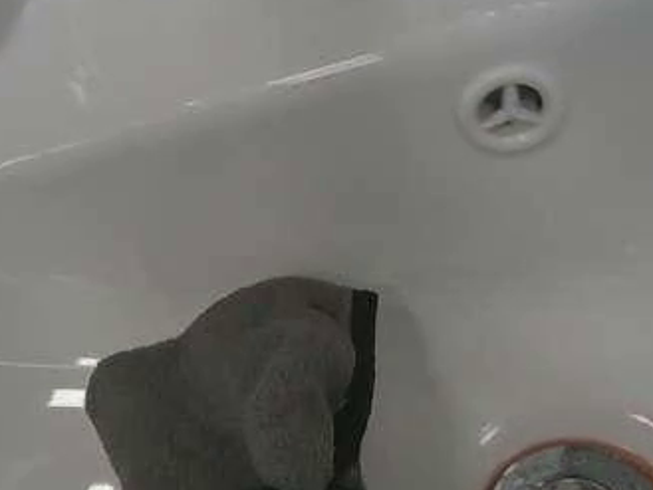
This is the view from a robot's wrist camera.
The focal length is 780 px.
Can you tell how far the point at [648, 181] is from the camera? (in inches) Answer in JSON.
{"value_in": 9.4}
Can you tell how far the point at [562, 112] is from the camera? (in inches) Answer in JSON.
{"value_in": 9.0}
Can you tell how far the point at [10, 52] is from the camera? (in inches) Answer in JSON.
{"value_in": 11.7}
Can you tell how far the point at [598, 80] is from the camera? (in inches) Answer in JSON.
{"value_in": 8.8}
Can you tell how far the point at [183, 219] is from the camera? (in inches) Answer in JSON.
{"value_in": 10.7}
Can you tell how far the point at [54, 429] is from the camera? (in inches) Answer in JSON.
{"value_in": 12.0}
